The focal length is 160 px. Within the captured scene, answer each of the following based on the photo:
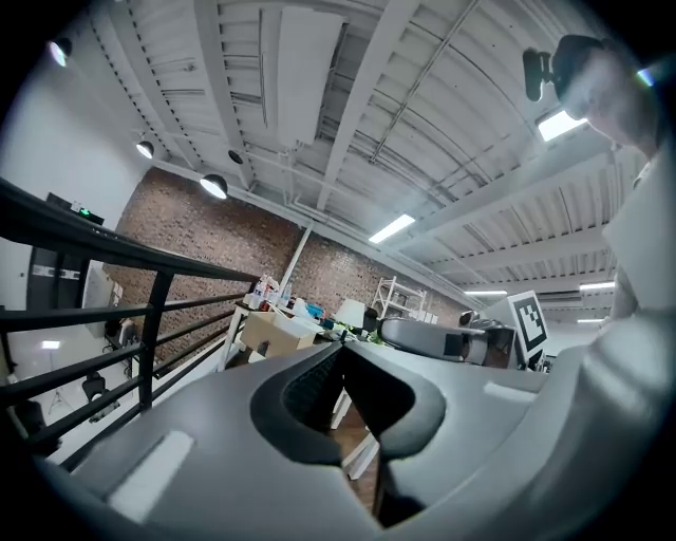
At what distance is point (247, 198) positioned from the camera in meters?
3.427

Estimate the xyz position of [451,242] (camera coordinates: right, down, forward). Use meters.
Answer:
(2.433, -0.522, 3.074)

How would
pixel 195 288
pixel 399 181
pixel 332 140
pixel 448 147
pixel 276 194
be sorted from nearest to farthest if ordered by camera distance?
pixel 448 147 → pixel 332 140 → pixel 399 181 → pixel 195 288 → pixel 276 194

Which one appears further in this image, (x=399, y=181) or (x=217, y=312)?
(x=217, y=312)

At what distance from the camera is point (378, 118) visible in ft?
4.601

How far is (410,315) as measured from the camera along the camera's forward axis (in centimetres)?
413.0

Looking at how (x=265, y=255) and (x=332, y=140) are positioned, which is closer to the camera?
(x=332, y=140)

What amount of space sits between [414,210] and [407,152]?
119.4 centimetres

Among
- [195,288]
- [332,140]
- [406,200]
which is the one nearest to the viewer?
[332,140]

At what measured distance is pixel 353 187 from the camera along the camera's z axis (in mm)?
2734

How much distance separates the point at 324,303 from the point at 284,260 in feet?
4.447

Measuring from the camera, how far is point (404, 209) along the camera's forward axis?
9.120ft

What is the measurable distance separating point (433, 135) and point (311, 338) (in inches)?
88.01

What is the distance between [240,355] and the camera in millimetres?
1692

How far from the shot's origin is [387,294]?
4.011m

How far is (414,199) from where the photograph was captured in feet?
7.969

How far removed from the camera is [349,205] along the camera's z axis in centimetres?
333.9

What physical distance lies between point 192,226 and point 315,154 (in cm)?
336.1

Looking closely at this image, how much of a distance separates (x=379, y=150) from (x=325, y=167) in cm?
101.4

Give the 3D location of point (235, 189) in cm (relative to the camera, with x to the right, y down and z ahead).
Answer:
(-257.1, -188.4, 330.5)

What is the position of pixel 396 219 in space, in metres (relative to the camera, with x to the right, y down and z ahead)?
(0.807, -0.673, 2.167)

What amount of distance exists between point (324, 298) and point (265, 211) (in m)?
2.510

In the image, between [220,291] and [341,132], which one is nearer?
[341,132]
